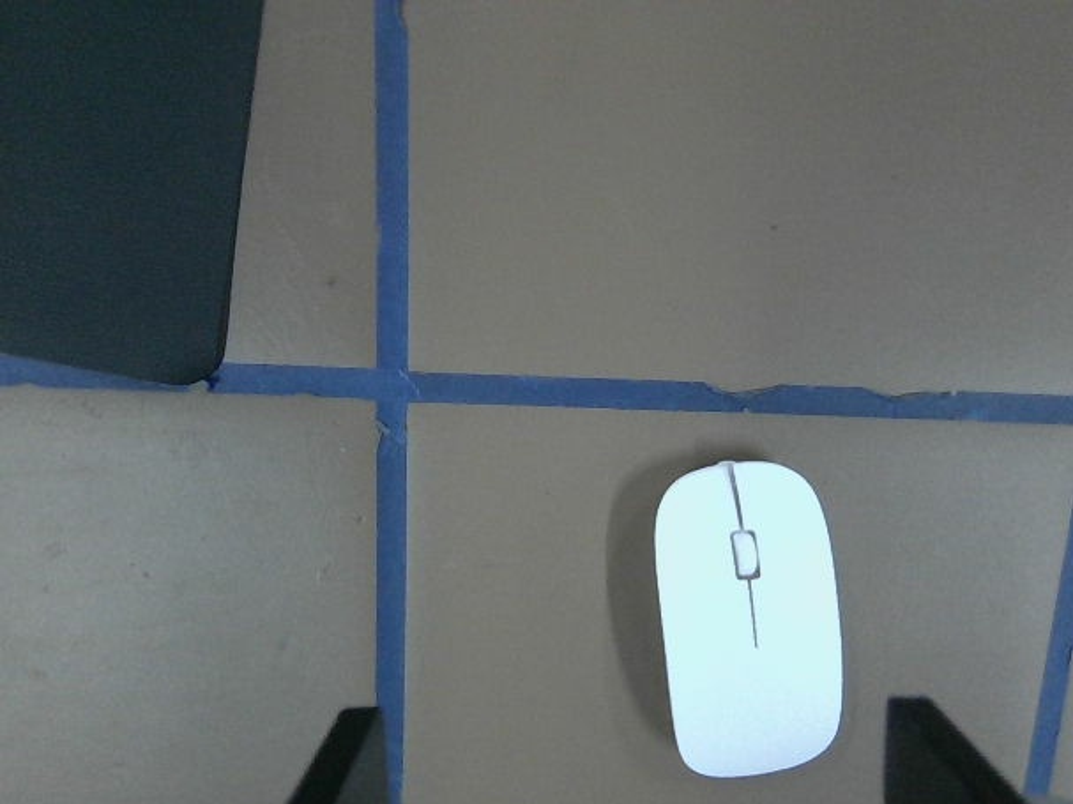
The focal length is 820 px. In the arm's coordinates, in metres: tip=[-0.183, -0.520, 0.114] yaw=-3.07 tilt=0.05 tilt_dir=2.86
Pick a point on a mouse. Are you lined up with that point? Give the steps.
Mouse: at (750, 621)
Spot straight below the gripper: (588, 548)
Error right in the picture ≈ 0.049 m
Error up in the picture ≈ -0.018 m
Picture right, in the arm's axes = (cos(yaw), sin(yaw)) = (cos(-3.07), sin(-3.07)) = (-0.997, -0.072)
Picture up, in the arm's axes = (-sin(yaw), cos(yaw)) = (0.072, -0.997)
Move = error right × picture right + error up × picture up = 0.049 × (-0.997, -0.072) + (-0.018) × (0.072, -0.997) = (-0.050, 0.014) m
Target = tip + move = (-0.183, -0.520) + (-0.050, 0.014) = (-0.233, -0.506) m
Distance to move = √((-0.050)² + 0.014²) = 0.052 m
Lined up (within 0.02 m)? 0.052 ≥ 0.02, so no
